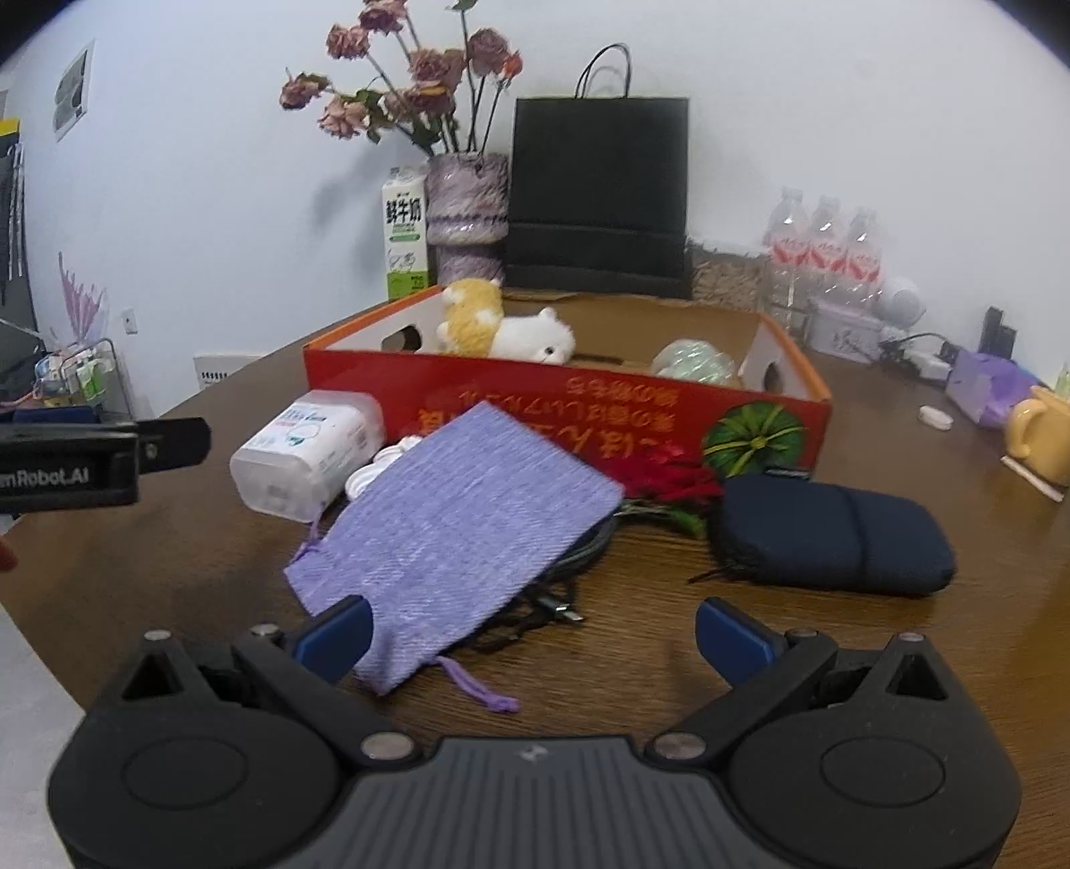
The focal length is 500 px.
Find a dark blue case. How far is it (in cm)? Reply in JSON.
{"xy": [830, 535], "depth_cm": 20.9}
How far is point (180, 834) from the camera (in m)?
0.03
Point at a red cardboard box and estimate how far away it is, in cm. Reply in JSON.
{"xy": [569, 402], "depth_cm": 27.3}
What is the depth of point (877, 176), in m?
0.52
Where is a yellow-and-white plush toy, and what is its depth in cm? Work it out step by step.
Position in the image: (502, 328)
Edges: (446, 314), (568, 326)
Size in pixels = sqrt((568 - 446)^2 + (326 - 314)^2) = 123 px
Physical size ≈ 10.9 cm
Distance = focal length * physical size / size in pixels = 500 * 10.9 / 123 = 44.3 cm
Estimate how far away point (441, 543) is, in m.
0.21
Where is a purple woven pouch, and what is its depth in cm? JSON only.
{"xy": [462, 529], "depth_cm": 21.5}
